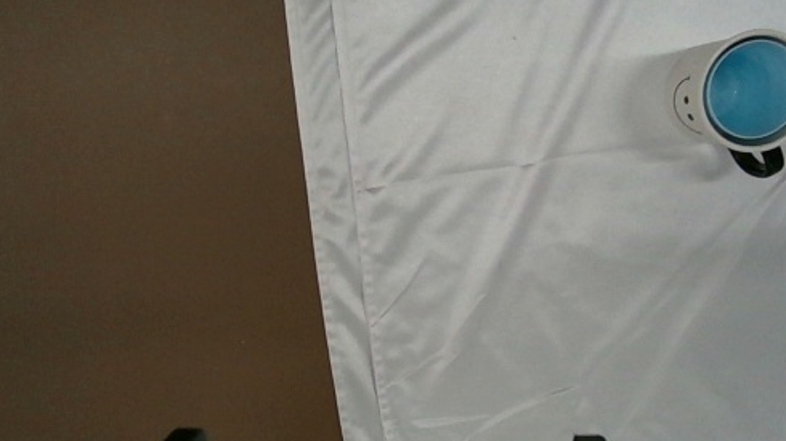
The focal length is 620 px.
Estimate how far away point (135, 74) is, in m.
0.561
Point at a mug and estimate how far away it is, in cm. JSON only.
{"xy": [737, 89], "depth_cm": 55.4}
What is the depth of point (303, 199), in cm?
58.6
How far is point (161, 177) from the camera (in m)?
0.580
